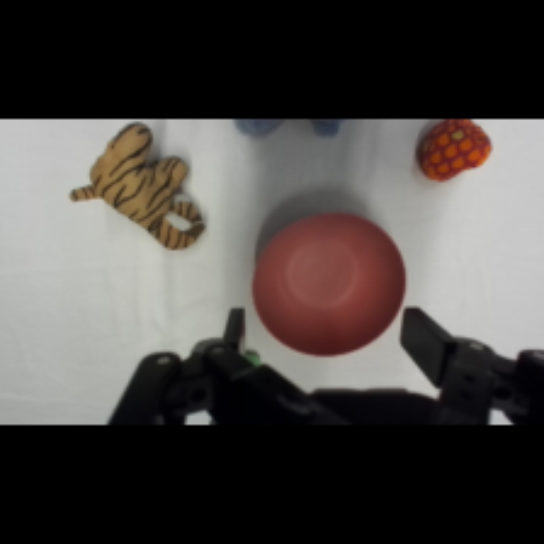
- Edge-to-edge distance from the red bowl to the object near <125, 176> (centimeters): 7cm
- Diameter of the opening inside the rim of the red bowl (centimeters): 16cm
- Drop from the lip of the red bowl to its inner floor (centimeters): 5cm
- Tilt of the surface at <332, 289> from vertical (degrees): 88 deg
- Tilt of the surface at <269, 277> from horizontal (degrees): 56 deg
